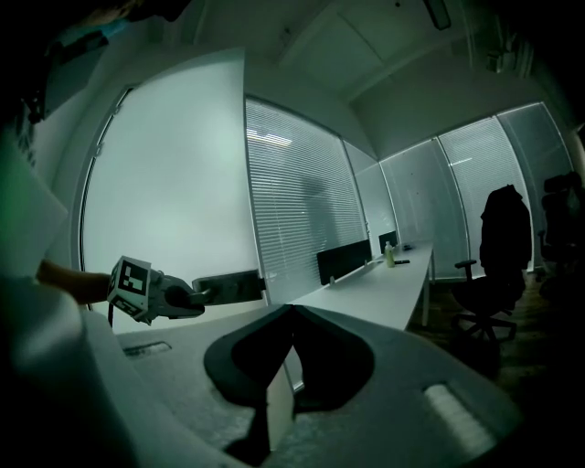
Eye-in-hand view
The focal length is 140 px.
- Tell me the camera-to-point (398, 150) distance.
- about 174.3cm
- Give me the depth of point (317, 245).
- about 97.8cm
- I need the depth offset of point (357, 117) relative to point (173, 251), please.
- about 159.1cm
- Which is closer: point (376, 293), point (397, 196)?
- point (376, 293)
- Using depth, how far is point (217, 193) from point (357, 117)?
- about 302.4cm
